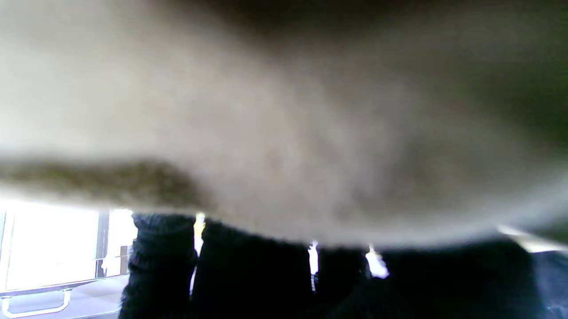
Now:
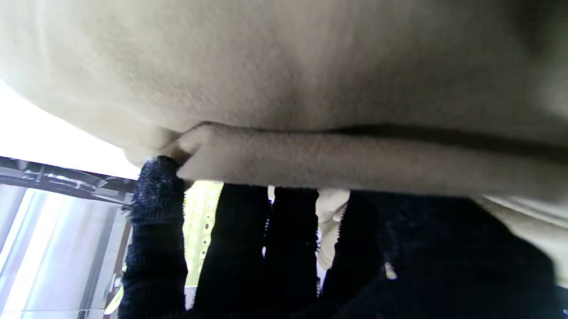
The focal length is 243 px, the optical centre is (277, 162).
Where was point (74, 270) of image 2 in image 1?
[83, 223]
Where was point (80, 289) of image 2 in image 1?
[94, 239]
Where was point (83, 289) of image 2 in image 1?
[97, 240]
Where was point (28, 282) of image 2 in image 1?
[41, 238]
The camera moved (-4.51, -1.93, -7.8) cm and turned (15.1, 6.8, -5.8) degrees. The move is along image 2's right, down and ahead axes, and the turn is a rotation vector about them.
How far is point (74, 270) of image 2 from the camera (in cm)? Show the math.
In image 1: (83, 223)
Lens distortion: small
Without the rotation = (83, 223) rotated by (-15.1, -6.8, 5.8) degrees = (-5, 283)
Shift in x = -5 - 74 = -79 px
Pixels from centre = -5 - 277 = -282 px
Depth = (focal length * move right - pixels from centre * move ahead) / shift = (243 * (-4.51) - (-282) * (-7.8)) / (-79) = (-1095.93 - 2199.6) / (-79) = -3295.53 / (-79) = 41.7 cm
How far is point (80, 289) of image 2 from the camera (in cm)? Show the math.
In image 1: (94, 239)
Lens distortion: small
Without the rotation = (94, 239) rotated by (-15.1, -6.8, 5.8) degrees = (2, 306)
Shift in x = 2 - 80 = -78 px
Pixels from centre = 2 - 277 = -275 px
Depth = (focal length * move right - pixels from centre * move ahead) / shift = (243 * (-4.51) - (-275) * (-7.8)) / (-78) = (-1095.93 - 2145) / (-78) = -3240.93 / (-78) = 41.6 cm
